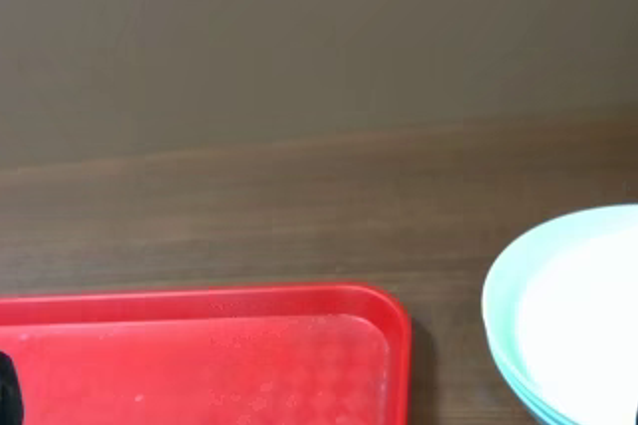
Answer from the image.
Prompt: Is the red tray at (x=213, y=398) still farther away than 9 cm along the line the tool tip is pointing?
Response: Yes

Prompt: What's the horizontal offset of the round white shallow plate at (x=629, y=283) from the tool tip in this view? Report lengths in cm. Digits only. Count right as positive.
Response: +16.7

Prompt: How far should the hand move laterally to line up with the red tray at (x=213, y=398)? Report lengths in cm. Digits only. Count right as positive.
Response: -6.4

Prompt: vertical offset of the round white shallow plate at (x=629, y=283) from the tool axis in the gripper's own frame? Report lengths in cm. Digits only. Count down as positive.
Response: +14.7

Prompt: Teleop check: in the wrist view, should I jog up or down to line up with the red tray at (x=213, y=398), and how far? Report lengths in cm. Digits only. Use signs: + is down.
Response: +19.5

